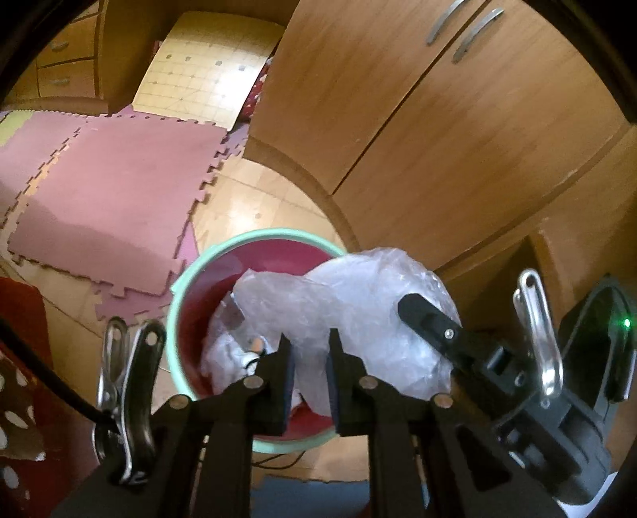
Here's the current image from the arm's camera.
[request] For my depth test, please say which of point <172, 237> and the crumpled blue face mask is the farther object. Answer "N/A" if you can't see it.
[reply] N/A
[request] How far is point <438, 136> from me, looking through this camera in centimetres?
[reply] 29.9 centimeters
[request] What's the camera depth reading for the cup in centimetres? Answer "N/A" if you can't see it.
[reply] N/A
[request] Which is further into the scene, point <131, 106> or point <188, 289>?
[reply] Point <131, 106>
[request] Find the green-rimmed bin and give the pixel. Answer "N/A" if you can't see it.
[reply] <187, 279>
